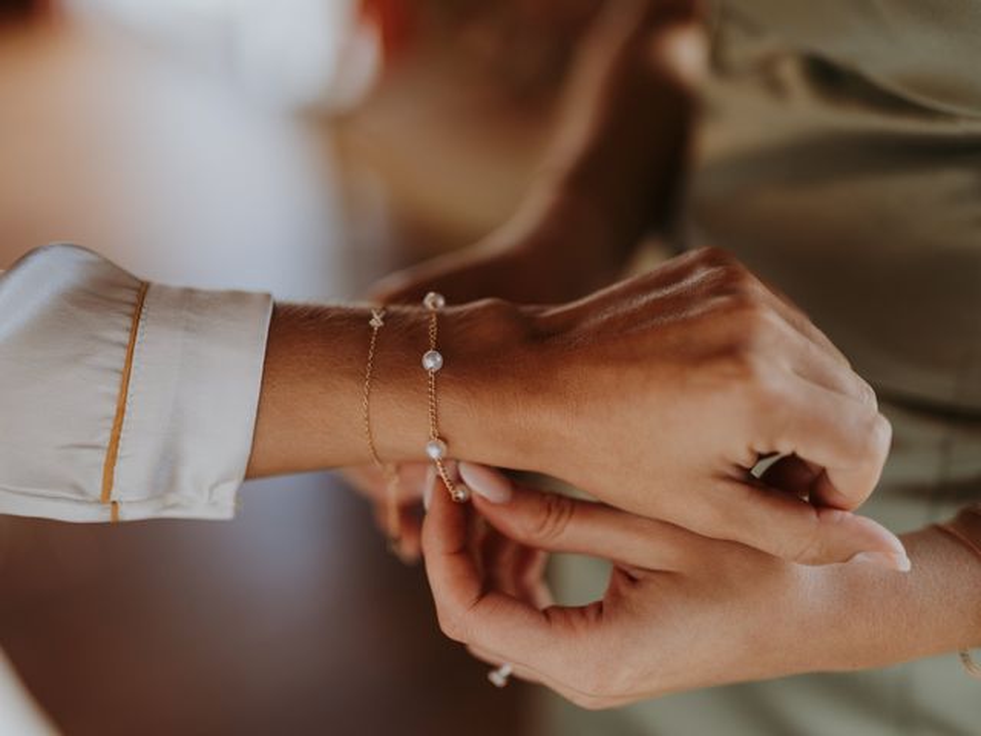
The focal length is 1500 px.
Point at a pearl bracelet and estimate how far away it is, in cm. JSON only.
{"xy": [434, 413], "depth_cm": 42.9}
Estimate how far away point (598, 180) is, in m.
0.60
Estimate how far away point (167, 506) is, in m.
0.44
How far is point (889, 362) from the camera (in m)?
0.52
